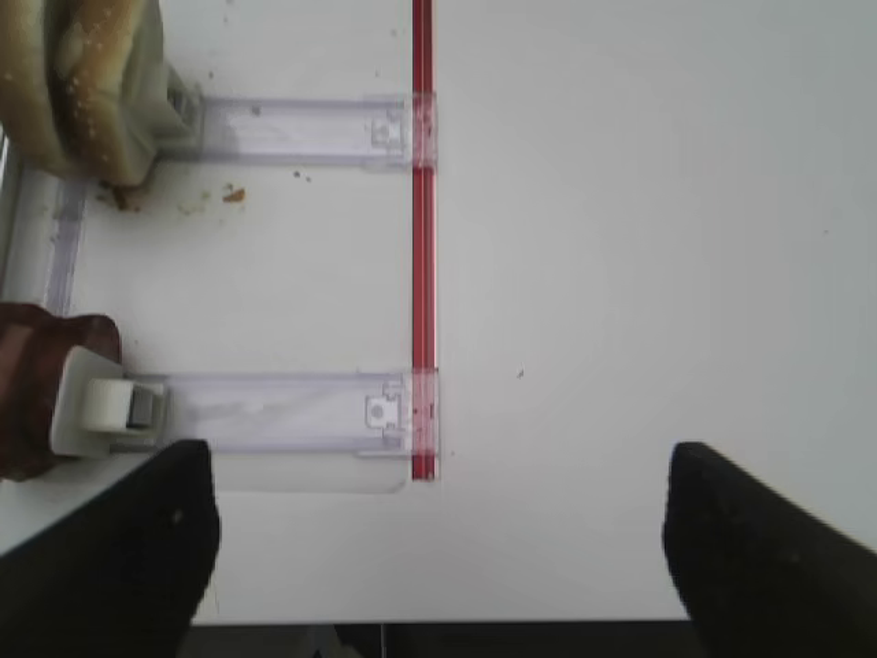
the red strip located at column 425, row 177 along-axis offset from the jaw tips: 9.0 in
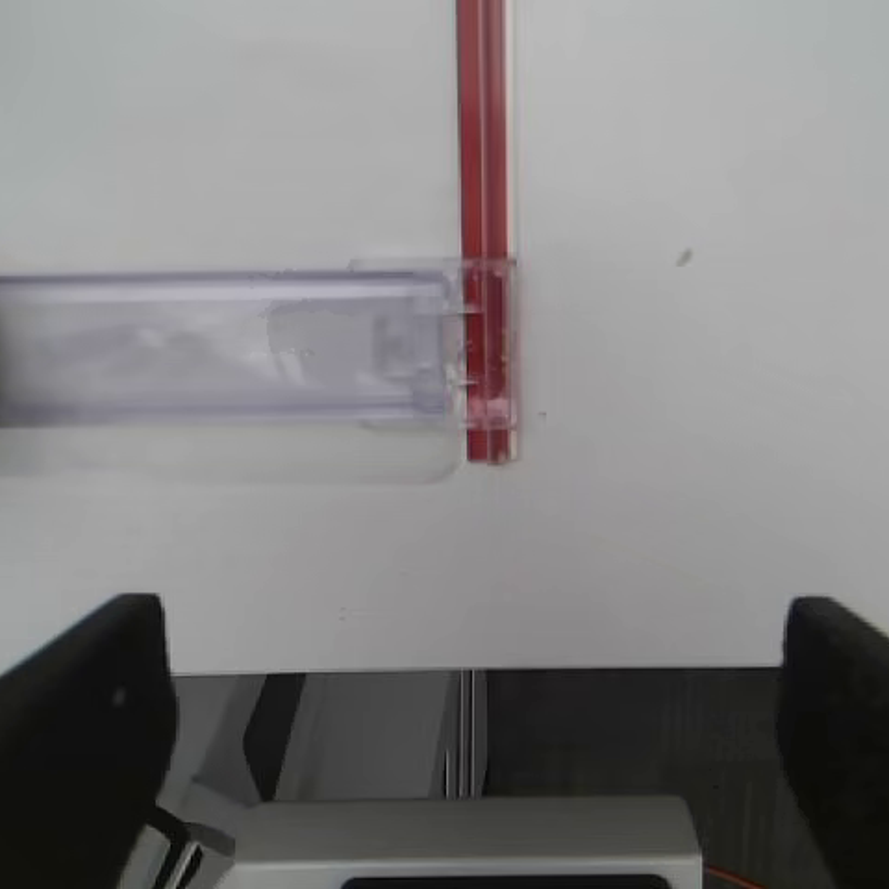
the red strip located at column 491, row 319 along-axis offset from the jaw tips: 3.9 in
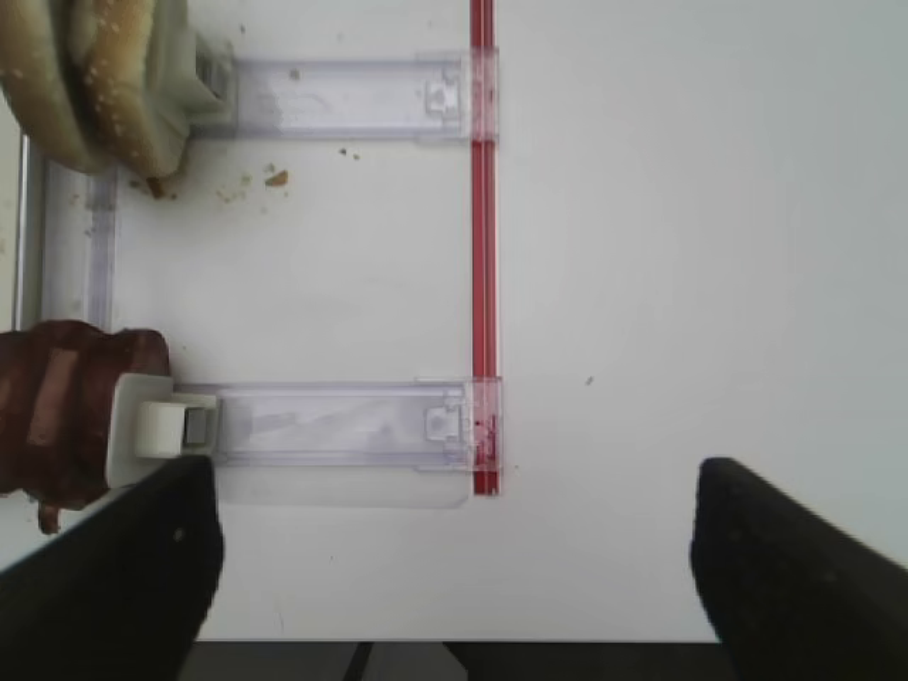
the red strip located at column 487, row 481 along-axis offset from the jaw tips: 5.7 in
